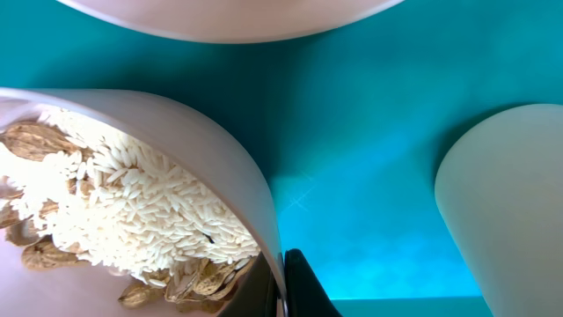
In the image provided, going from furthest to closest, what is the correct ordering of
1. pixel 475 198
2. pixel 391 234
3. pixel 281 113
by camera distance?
1. pixel 391 234
2. pixel 281 113
3. pixel 475 198

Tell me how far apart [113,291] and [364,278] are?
0.375 feet

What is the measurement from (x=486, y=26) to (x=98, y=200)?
0.435ft

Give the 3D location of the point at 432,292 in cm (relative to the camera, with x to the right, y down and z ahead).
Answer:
(8.0, 7.1, 15.0)

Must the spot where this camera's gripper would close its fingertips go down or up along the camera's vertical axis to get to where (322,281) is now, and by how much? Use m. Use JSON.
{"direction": "down", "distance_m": 0.029}

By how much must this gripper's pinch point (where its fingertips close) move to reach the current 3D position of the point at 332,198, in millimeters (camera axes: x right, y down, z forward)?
(22, -17, 26)

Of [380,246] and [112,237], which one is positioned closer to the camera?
[112,237]

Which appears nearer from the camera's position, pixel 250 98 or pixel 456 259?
pixel 250 98

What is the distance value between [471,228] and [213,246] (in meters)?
0.08

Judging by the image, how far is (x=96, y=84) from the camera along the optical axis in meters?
0.10

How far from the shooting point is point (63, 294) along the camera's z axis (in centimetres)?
10.2

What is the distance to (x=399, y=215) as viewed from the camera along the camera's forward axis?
0.12 m

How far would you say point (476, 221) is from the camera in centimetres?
8.0

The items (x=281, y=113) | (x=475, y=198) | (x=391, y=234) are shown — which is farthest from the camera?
(x=391, y=234)

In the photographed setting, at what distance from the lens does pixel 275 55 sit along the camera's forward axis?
0.09 meters

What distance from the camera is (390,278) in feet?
0.48

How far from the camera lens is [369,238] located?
13.2cm

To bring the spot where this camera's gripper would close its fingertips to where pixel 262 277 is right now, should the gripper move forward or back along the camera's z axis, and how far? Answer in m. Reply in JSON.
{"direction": "back", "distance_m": 0.025}

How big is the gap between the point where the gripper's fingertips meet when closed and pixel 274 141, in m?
0.04

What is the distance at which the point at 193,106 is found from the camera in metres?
0.10

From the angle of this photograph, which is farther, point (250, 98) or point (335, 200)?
point (335, 200)

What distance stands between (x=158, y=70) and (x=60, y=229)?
0.207 ft

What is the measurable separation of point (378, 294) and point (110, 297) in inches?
5.00

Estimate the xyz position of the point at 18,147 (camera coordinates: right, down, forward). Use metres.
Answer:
(-0.080, -0.004, 0.086)

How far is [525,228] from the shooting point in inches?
2.58

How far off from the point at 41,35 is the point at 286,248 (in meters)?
0.12

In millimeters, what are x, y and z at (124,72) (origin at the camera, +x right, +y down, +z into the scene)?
(-54, -30, 97)
